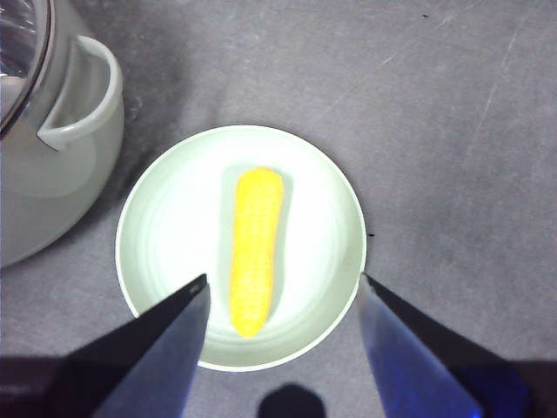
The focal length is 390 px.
After rotating the image a quarter turn to the left, would the lid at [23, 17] sit below or above the smooth yellow corn?
below

Is the gripper's right side, from the camera's view, the side facing the lid?
no

Taking image rows numbered from the top, is the row of the lid minus the row of the smooth yellow corn negative or positive?
negative

